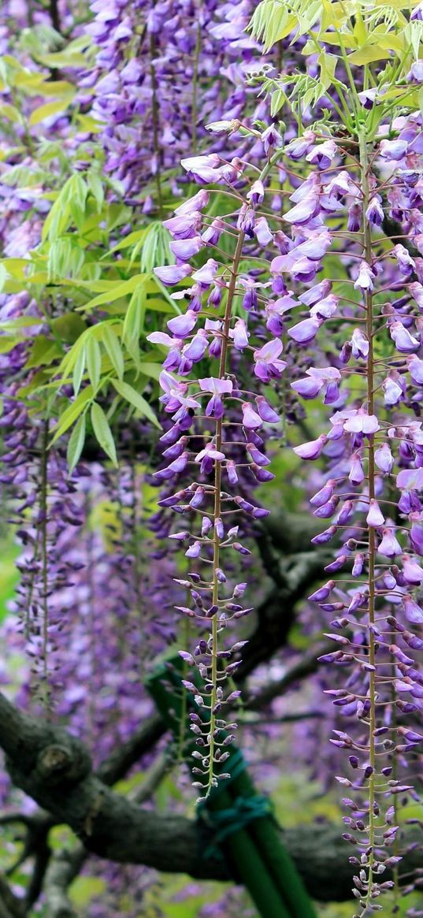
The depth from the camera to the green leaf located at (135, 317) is 1.29m.
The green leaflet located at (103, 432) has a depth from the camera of 1.29m.
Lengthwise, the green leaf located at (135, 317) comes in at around 0.05m.
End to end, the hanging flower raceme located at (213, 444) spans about 0.43m.
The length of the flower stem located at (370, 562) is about 0.52m.
